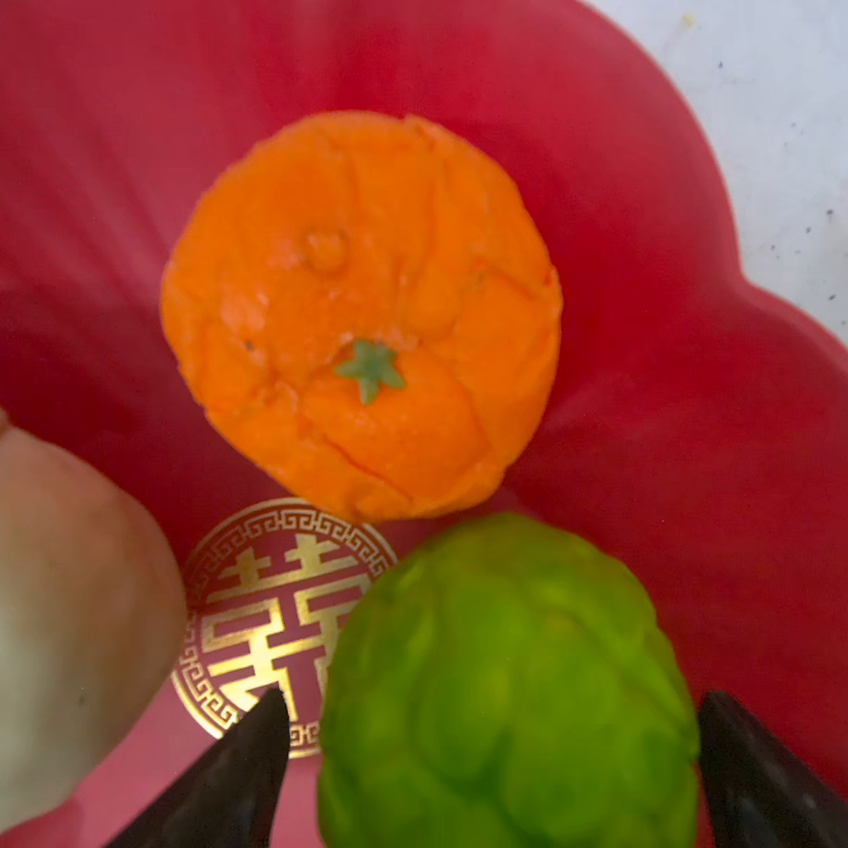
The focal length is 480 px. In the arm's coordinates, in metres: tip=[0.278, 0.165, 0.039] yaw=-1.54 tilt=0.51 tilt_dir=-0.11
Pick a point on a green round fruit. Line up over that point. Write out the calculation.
Green round fruit: pixel (505, 682)
Going straight down, the gripper lands at: (489, 721)
Gap right in the image ≈ 0.001 m
Gap up in the image ≈ 0.019 m
Image right, in the arm's axes = (cos(yaw), sin(yaw)) = (cos(-1.54), sin(-1.54)) = (0.031, -1.000)
Image up, in the arm's axes = (-sin(yaw), cos(yaw)) = (1.000, 0.031)
Move = gap right · image right + gap up · image up = 0.001 · (0.031, -1.000) + 0.019 · (1.000, 0.031) = (0.019, 0.000) m
New position = tip + move = (0.278, 0.165) + (0.019, 0.000) = (0.297, 0.165) m
Length of the move = √(0.019² + 0.000²) = 0.019 m
Lined up already (within 0.02 m)? 0.019 < 0.02, so yes
